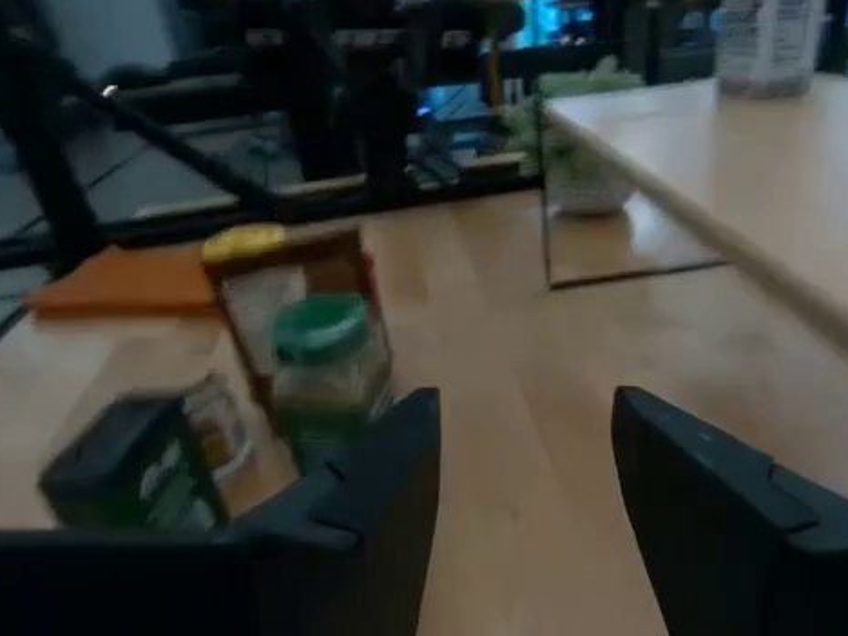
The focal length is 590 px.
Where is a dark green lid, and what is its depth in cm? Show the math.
Pixel: (318, 325)
Edge pixels: (272, 329), (368, 329)
Span in the image = 368 - 272 = 96 px
Physical span ≈ 4.1 cm
Depth = focal length × physical span / span in the image = 590 × 4.1 / 96 = 25.2 cm
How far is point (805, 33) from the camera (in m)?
0.345
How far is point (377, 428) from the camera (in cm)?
8.5
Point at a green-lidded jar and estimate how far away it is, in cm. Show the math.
Pixel: (330, 381)
Edge pixels: (274, 385), (389, 382)
Span in the image = √((389 - 274)² + (385 - 382)²) = 115 px
Physical span ≈ 5.2 cm
Depth = focal length × physical span / span in the image = 590 × 5.2 / 115 = 26.7 cm
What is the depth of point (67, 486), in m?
0.214
